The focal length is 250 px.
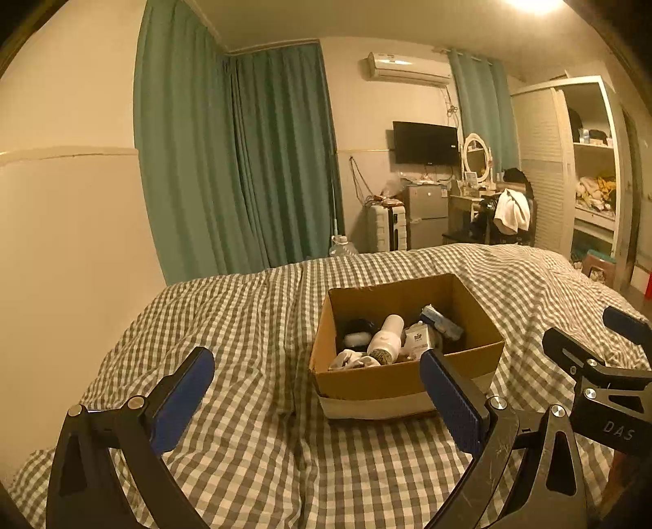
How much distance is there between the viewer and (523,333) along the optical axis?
309mm

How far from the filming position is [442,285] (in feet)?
1.22

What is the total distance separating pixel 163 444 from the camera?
0.07 metres

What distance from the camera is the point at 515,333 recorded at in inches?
12.58

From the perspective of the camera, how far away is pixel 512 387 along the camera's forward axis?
247 millimetres

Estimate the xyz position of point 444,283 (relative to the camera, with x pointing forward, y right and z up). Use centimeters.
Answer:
(37.2, 19.7, -0.9)

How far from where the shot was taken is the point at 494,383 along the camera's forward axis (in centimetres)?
26.6

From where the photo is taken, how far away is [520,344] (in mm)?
293

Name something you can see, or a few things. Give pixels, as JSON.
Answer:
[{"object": "cardboard box", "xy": [401, 376]}, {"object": "blue-and-white tube", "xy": [440, 321]}, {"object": "small carton", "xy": [417, 338]}, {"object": "white bottle", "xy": [386, 334]}]

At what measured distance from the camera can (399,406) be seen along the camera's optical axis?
0.799 ft

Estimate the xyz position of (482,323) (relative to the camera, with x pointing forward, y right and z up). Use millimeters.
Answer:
(278, 210, -59)
